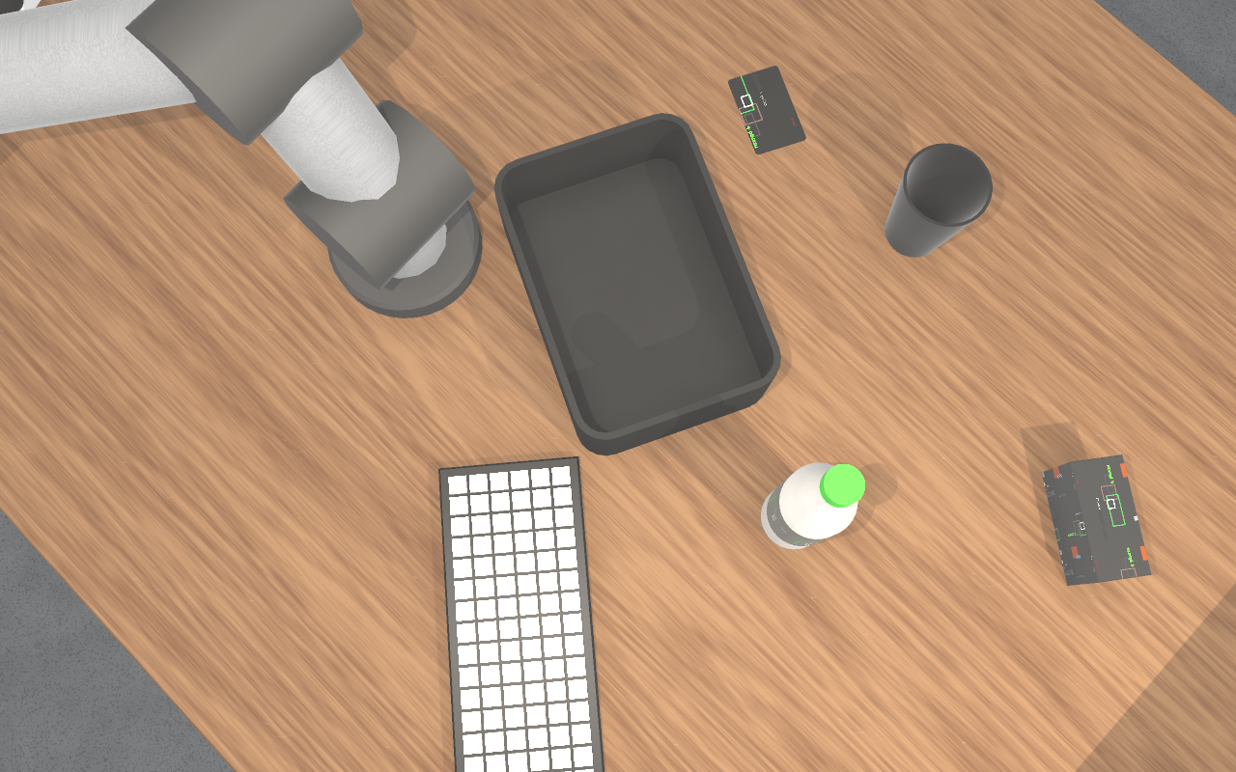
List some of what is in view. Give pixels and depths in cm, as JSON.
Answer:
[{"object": "cup", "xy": [940, 196], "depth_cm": 105.4}, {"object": "box", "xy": [1095, 521], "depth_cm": 95.6}]

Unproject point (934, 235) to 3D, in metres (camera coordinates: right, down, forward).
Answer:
(0.286, -0.136, 0.995)

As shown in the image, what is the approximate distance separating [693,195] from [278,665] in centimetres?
58.3

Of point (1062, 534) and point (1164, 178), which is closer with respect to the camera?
point (1062, 534)

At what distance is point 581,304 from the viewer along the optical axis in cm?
106.2

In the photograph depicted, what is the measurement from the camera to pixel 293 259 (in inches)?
42.26

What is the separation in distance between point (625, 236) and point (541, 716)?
17.95 inches

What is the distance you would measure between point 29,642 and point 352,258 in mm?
1329

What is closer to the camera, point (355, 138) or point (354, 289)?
point (355, 138)

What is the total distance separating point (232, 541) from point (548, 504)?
0.294m

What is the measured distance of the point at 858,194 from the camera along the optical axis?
1091 millimetres

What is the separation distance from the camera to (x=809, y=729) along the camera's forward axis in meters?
0.981

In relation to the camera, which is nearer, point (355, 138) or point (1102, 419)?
point (355, 138)

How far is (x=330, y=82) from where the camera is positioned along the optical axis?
2.665ft

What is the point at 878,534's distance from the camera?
3.342 ft

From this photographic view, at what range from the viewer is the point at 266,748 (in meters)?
0.975

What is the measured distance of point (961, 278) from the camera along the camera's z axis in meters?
1.073

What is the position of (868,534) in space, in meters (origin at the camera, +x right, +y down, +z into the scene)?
(0.232, 0.137, 1.019)
